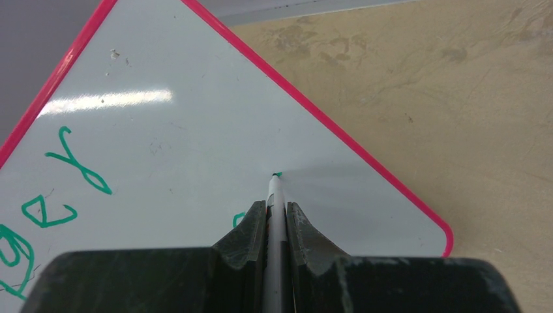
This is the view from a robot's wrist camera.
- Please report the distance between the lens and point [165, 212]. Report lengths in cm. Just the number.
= 18.8
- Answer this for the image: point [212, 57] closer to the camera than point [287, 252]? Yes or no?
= no
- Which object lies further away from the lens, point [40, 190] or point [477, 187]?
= point [477, 187]
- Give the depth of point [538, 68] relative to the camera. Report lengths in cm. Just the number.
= 24.7
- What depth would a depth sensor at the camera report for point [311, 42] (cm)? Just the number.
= 36.8
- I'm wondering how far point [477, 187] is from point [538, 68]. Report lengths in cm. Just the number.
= 11.8
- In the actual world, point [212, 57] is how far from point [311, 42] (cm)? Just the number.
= 23.5
